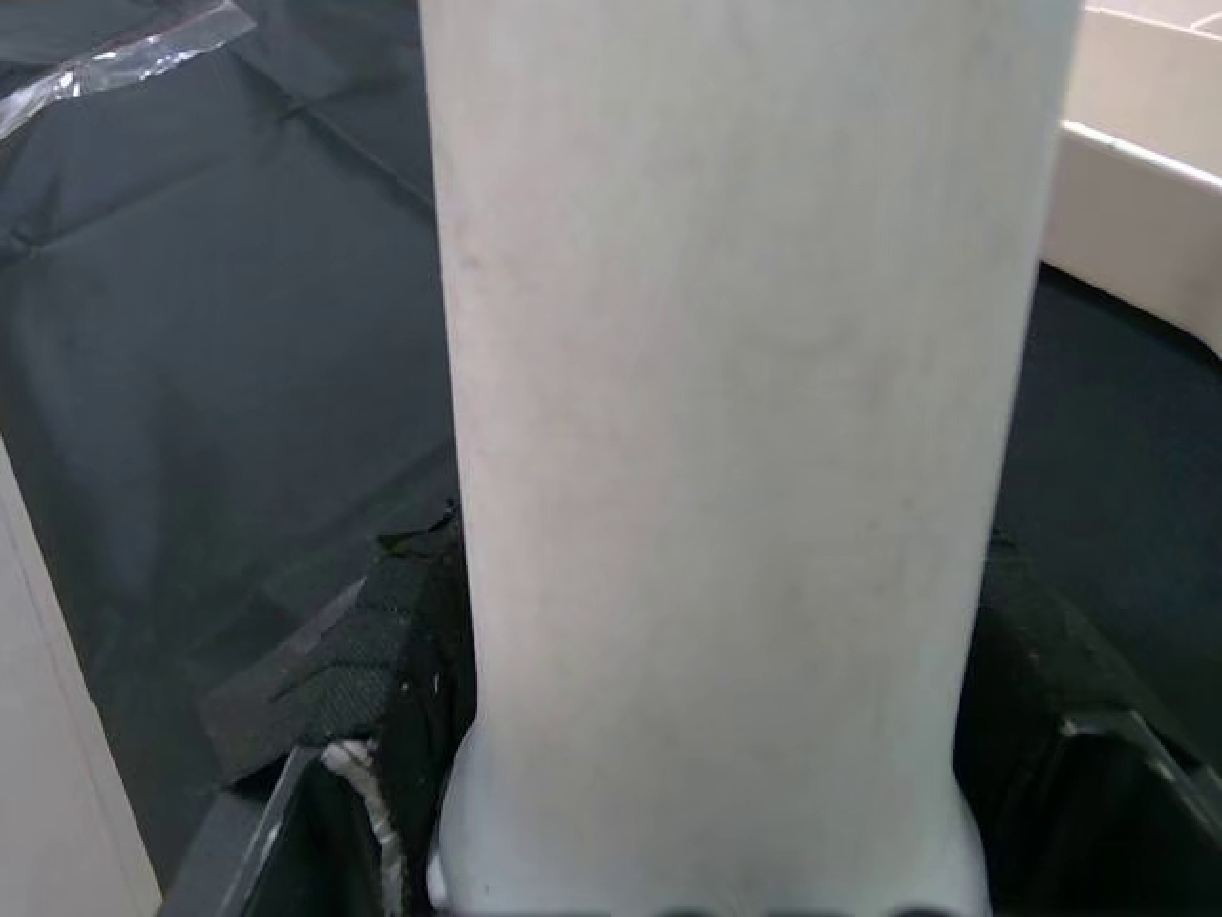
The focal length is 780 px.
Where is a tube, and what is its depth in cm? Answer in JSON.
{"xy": [724, 438], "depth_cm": 5.2}
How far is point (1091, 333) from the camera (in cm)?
19.9
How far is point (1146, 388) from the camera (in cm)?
18.6
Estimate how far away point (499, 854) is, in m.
0.062
